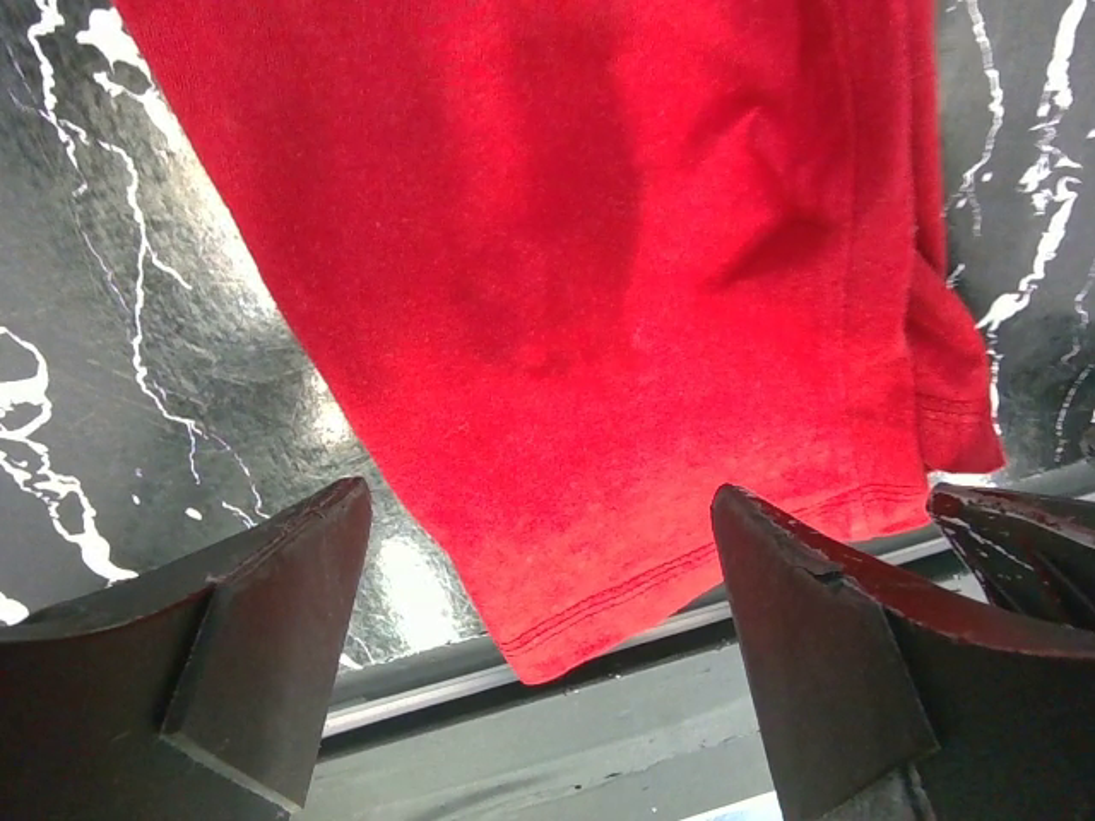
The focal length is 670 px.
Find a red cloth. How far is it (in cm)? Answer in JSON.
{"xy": [599, 257], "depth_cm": 16.7}
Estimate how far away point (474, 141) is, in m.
0.145
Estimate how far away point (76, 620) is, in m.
0.071
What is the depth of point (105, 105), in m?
0.137
